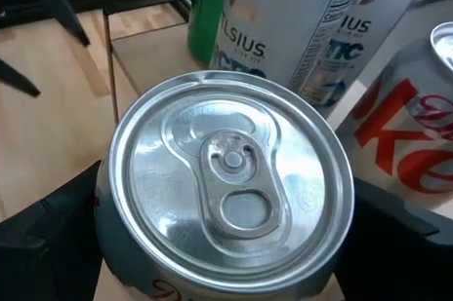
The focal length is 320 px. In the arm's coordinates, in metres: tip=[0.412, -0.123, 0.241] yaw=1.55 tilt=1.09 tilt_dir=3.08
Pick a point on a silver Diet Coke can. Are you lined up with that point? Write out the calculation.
Silver Diet Coke can: at (223, 180)
Where the gripper would land, going straight down: (220, 177)
Gap right in the picture ≈ -0.006 m
Gap up in the picture ≈ -0.024 m
Picture right, in the arm's axes = (cos(yaw), sin(yaw)) = (cos(1.55), sin(1.55)) = (0.021, 1.000)
Picture up, in the arm's axes = (-sin(yaw), cos(yaw)) = (-1.000, 0.021)
Move = gap right * picture right + gap up * picture up = -0.006 * (0.021, 1.000) + (-0.024) * (-1.000, 0.021) = (0.024, -0.007) m
Goal = tip + move = (0.412, -0.123) + (0.024, -0.007) = (0.436, -0.130) m
Length of the move = sqrt(0.024^2 + (-0.007)^2) = 0.025 m
Lined up (within 0.02 m)? 0.025 >= 0.02, so no
